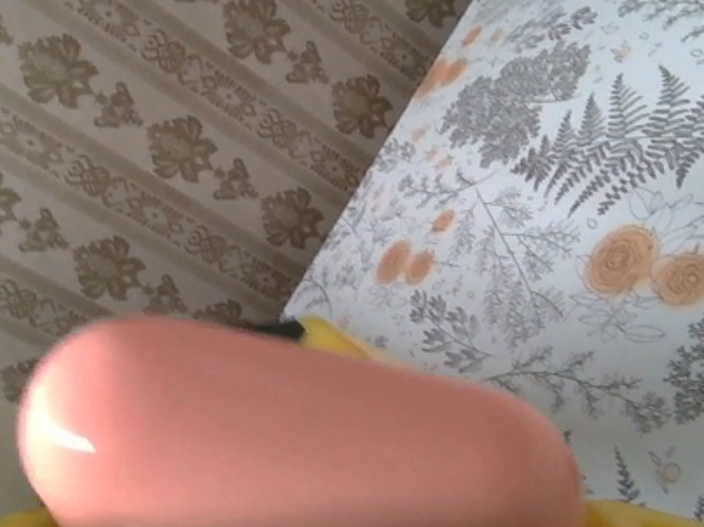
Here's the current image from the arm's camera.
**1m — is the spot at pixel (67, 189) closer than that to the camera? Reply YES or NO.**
YES.

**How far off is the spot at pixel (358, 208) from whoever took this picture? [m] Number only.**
0.646

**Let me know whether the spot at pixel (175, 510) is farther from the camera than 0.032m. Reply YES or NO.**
YES.

